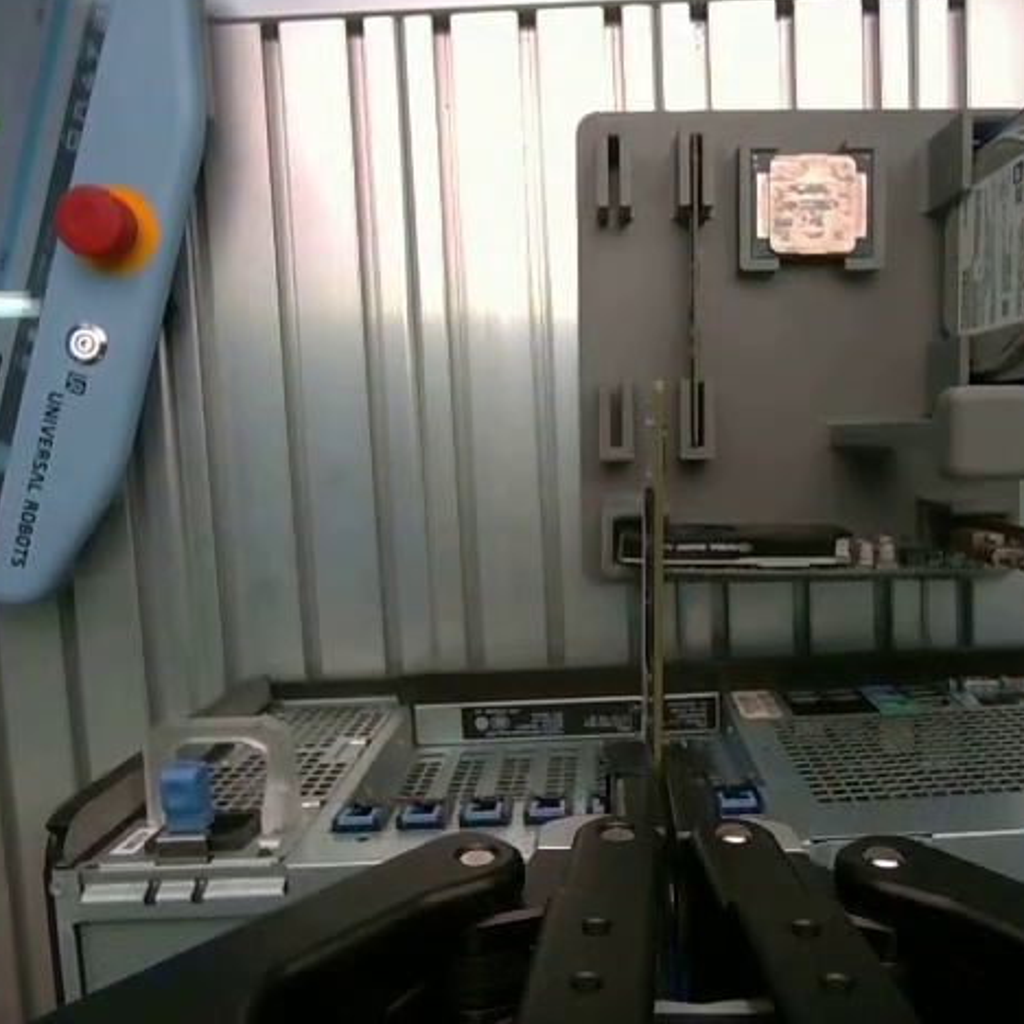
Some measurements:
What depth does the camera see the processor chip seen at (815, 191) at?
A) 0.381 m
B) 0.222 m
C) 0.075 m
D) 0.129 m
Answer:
A
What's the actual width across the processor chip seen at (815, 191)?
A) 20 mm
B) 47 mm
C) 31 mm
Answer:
B
